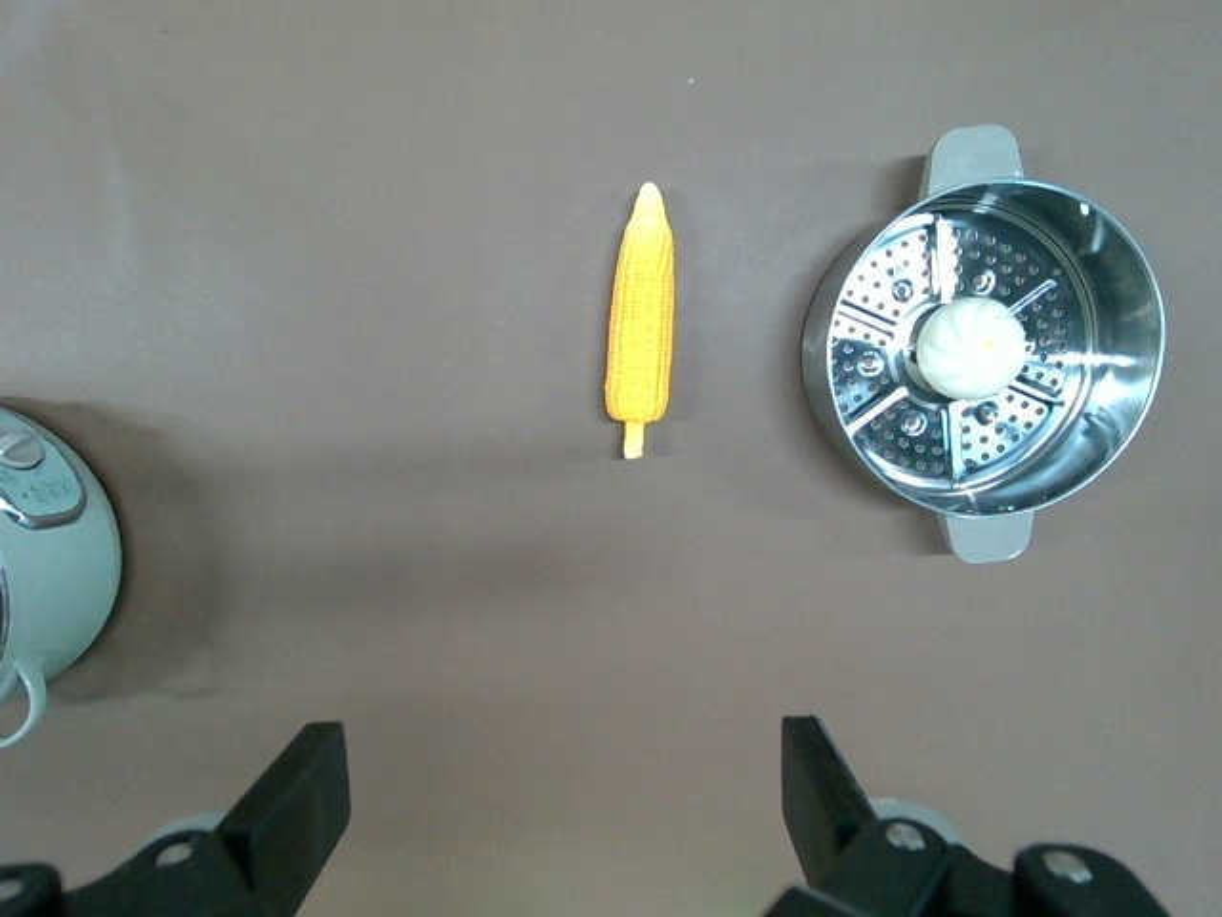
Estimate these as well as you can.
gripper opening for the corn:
4.9 centimetres.
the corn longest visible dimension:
21.0 centimetres.
